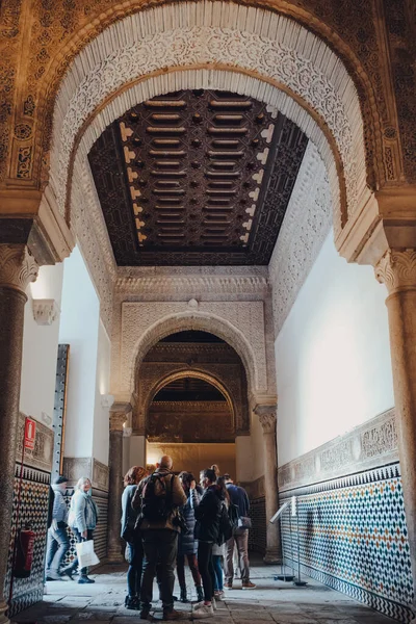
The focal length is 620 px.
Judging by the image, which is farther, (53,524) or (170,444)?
(170,444)

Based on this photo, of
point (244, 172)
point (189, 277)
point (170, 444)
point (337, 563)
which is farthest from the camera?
point (170, 444)

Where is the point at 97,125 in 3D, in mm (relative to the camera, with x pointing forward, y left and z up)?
(5020, 894, 1507)

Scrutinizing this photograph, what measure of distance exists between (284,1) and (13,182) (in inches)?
92.2

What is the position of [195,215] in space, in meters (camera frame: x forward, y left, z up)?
(8.95, 0.19, 1.38)

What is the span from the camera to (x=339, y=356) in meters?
6.05

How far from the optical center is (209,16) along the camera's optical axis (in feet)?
15.1

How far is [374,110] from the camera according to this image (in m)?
4.31

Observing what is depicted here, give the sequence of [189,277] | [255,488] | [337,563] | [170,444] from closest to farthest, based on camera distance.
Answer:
[337,563] < [189,277] < [255,488] < [170,444]

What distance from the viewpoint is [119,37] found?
4551mm

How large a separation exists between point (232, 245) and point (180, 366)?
18.1 ft

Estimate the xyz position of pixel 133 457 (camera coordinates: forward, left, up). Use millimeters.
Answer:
(12828, 1535, -2994)

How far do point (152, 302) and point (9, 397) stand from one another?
672 cm

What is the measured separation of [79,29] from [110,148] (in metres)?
2.78

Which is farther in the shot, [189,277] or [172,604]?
[189,277]

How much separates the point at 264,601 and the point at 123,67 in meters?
4.56

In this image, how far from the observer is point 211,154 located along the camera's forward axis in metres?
7.47

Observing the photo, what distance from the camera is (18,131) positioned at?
13.6 feet

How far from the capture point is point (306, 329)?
7.70 meters

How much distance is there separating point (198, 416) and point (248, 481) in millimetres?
5915

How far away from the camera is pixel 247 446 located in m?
13.4

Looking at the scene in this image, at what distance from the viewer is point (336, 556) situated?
6.01 m

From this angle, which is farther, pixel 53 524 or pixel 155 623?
pixel 53 524
